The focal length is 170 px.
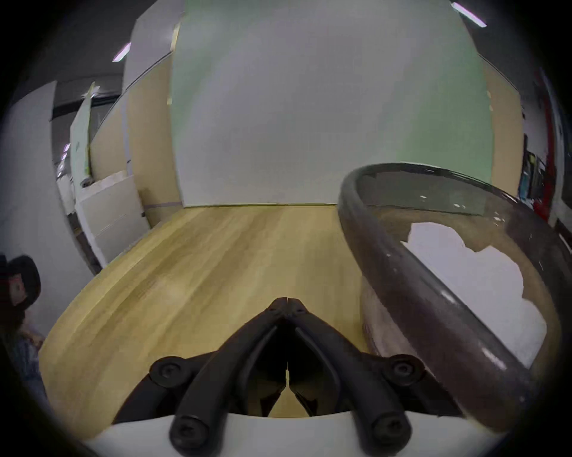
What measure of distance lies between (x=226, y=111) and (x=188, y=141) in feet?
0.560

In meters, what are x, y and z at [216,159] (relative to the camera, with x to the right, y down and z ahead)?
(-0.215, -0.212, 0.467)

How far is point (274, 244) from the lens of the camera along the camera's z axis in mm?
325

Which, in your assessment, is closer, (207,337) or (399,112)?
(207,337)

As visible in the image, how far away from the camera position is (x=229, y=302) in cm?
21.0

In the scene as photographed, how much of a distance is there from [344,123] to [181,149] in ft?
1.699

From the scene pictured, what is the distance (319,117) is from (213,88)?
1.094 feet

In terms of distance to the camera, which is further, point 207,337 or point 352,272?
point 352,272

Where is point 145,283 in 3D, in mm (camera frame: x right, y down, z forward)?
(-266, 103, 238)

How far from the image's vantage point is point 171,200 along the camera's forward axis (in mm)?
610

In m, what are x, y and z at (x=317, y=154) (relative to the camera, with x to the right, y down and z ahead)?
(0.082, -0.193, 0.407)

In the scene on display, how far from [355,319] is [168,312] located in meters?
0.254

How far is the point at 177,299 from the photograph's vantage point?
0.211m

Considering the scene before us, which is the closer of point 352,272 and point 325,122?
point 352,272

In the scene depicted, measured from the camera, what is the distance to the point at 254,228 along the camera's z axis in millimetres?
387

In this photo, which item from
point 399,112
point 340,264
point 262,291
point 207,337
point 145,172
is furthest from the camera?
point 145,172

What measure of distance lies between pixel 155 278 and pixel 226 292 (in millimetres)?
163

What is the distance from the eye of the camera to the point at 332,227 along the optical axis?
362 millimetres

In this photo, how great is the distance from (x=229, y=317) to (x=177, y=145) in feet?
1.884

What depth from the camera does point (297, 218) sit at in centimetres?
41.2

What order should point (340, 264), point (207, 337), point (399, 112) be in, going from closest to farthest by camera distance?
point (207, 337) < point (340, 264) < point (399, 112)

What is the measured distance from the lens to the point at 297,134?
39.4cm

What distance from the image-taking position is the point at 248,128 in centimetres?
40.8
